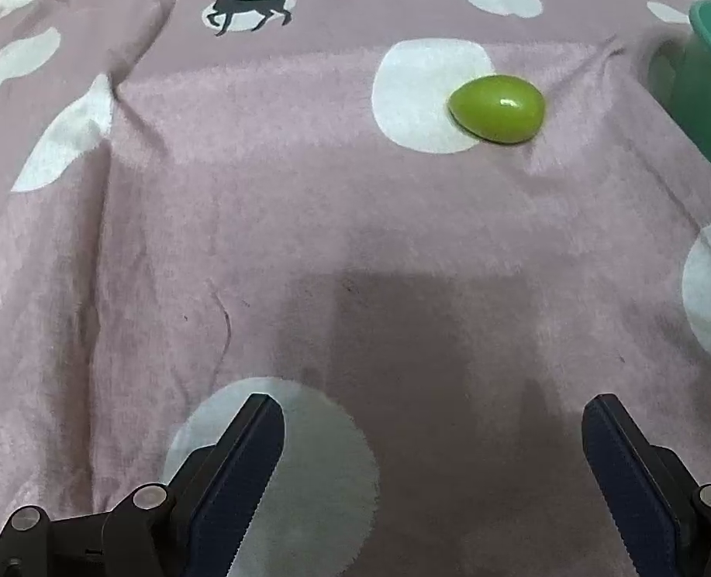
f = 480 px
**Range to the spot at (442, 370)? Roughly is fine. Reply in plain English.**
About 6 in from the camera.

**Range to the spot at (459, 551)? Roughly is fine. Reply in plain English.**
About 5 in from the camera.

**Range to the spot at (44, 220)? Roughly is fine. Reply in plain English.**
About 6 in from the camera.

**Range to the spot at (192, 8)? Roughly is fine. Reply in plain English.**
About 12 in from the camera.

